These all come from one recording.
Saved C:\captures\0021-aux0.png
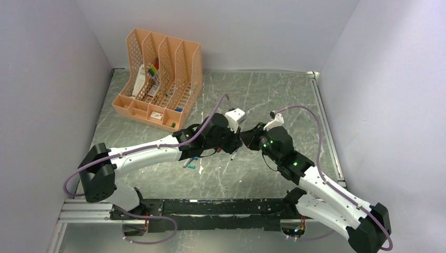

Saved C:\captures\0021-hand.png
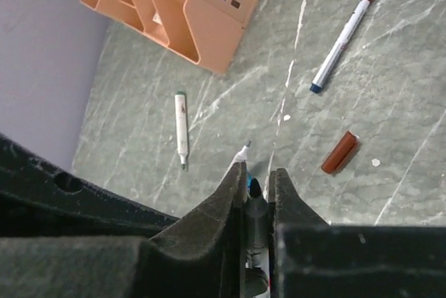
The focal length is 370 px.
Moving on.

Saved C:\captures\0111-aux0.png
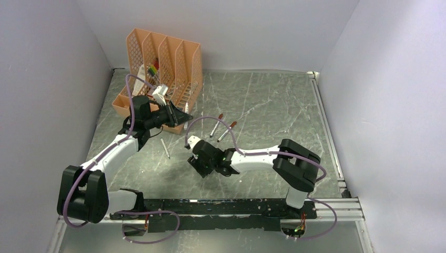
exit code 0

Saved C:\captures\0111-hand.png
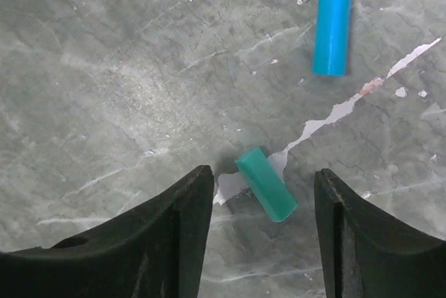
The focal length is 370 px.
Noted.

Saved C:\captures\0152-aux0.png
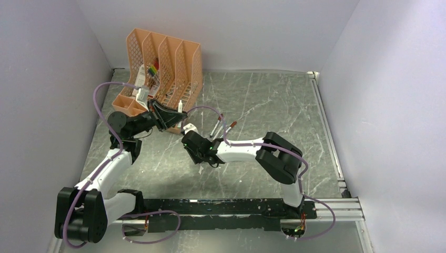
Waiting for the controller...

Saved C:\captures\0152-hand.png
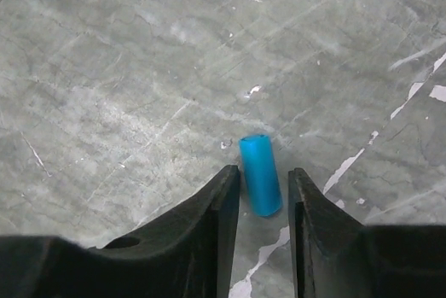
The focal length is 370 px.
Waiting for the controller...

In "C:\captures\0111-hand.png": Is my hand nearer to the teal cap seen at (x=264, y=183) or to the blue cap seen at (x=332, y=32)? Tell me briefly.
the teal cap
